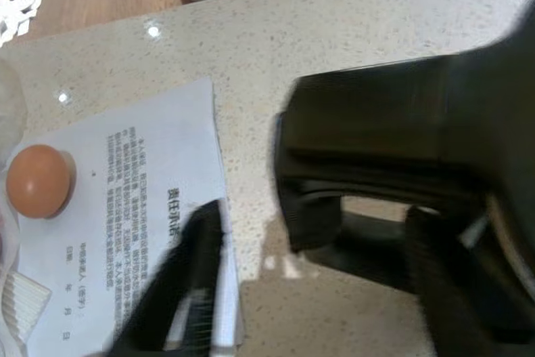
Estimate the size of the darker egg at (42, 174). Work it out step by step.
True size ≈ 5.8 cm
Opposite edges: (28, 217), (52, 147)
Apparent size = sqrt((52 - 28)^2 + (217 - 147)^2) = 74 px
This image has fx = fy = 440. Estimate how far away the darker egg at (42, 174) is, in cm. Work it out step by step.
Depth = focal length * true size / apparent size = 440 * 5.8 / 74 = 34.5 cm
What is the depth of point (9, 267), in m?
0.346
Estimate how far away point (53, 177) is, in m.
0.335
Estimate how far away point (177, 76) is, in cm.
35.9
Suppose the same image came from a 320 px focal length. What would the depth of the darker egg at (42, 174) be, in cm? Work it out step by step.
Depth = focal length * true size / apparent size = 320 * 5.8 / 74 = 25.1 cm
